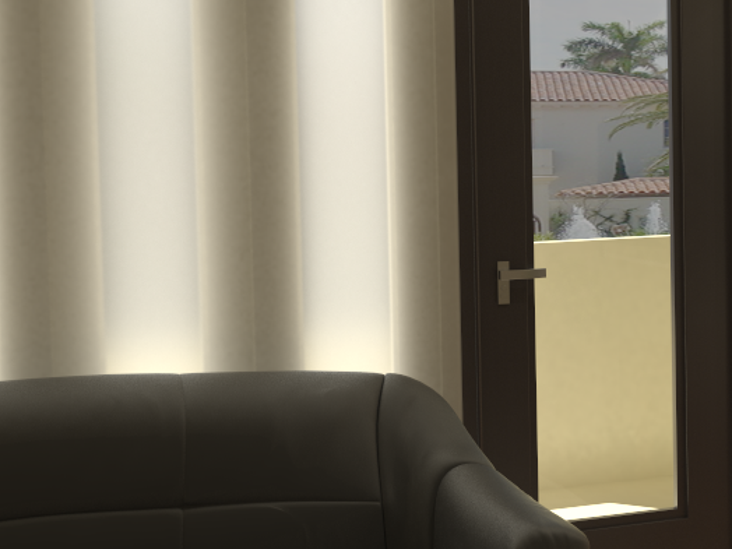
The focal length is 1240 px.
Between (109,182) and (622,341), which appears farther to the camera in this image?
(622,341)

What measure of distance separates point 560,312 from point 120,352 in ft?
4.42

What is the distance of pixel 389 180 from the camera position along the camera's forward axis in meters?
3.60

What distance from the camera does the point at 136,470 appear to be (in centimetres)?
305

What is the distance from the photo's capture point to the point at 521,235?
3.77m

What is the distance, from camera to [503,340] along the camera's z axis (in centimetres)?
378

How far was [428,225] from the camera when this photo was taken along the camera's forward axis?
12.0 ft

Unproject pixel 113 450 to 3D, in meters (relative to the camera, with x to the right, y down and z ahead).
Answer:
(-0.60, 0.42, 3.04)

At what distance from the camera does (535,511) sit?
2843 mm

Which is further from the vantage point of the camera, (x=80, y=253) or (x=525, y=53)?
(x=525, y=53)

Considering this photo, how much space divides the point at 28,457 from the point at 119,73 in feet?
3.46

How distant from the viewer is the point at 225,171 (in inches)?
137

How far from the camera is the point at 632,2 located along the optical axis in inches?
151

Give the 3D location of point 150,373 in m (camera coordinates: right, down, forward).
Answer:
(-0.56, 0.25, 3.26)

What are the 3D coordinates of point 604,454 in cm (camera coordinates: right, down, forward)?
(76, 57, 394)

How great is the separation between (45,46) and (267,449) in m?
1.22

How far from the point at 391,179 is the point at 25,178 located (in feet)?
3.32

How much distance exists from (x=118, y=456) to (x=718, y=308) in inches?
78.6

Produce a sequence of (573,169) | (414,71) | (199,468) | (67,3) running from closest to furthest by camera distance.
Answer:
(199,468) < (67,3) < (414,71) < (573,169)

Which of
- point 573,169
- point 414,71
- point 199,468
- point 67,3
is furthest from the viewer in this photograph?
point 573,169

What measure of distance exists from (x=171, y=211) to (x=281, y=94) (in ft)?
1.48

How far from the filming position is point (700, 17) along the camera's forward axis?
3.88 m

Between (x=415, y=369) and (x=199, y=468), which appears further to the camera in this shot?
(x=415, y=369)
